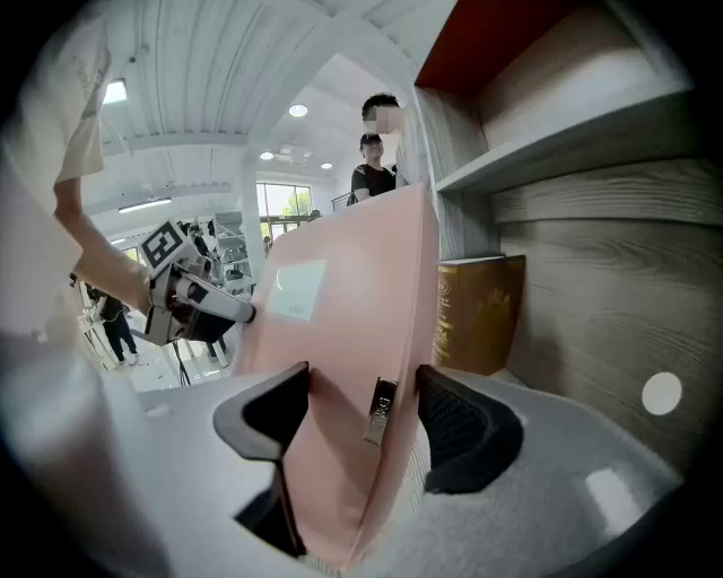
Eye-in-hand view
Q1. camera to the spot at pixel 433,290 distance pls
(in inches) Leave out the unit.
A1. 4.5

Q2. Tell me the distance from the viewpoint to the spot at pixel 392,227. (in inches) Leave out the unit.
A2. 4.6

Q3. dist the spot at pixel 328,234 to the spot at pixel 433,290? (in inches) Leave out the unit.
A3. 3.8

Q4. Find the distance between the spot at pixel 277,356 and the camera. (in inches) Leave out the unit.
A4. 5.2

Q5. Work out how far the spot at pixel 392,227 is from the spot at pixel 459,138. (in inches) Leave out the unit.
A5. 10.0

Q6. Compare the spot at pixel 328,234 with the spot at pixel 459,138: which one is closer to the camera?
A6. spot at pixel 328,234

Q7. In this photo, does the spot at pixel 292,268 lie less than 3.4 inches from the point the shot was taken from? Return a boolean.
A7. false

